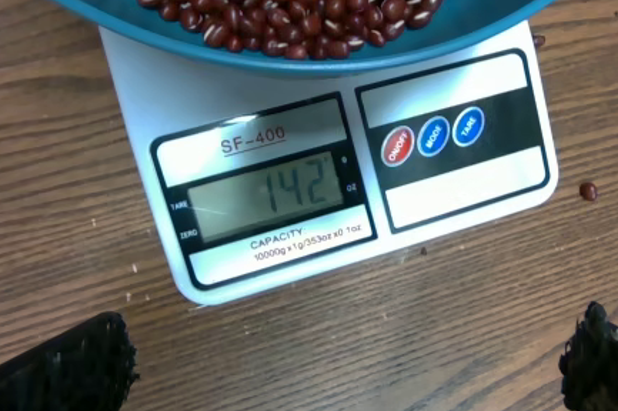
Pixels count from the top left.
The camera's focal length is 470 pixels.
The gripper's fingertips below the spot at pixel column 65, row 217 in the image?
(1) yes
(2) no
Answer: (1)
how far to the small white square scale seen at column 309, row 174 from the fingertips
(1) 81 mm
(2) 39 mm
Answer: (1)
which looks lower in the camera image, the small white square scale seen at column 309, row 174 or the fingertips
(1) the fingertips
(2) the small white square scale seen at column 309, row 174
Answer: (1)
